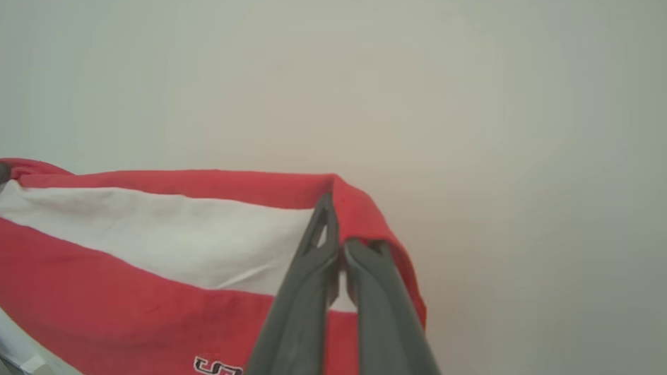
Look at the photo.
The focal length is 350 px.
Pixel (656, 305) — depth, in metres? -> It's 0.19 metres away.
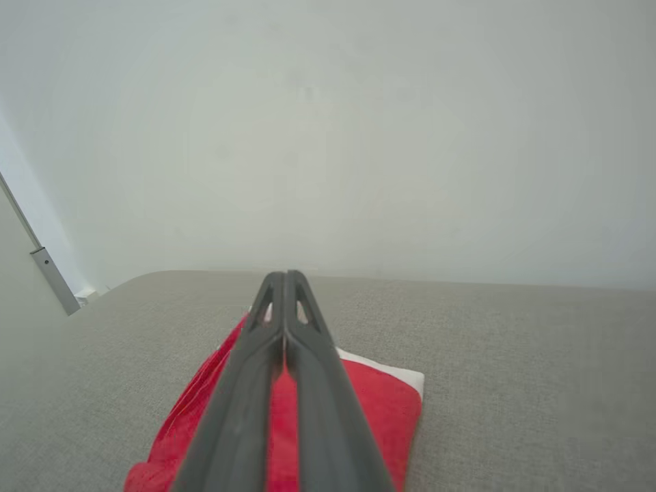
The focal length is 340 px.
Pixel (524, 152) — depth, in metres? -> It's 0.46 metres away.
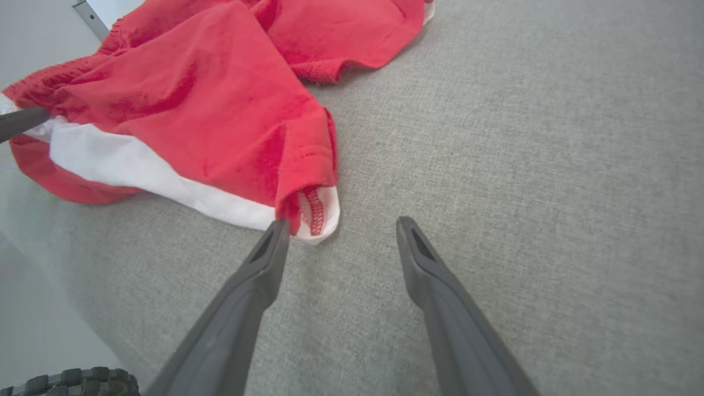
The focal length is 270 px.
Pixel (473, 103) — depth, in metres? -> It's 0.15 metres away.
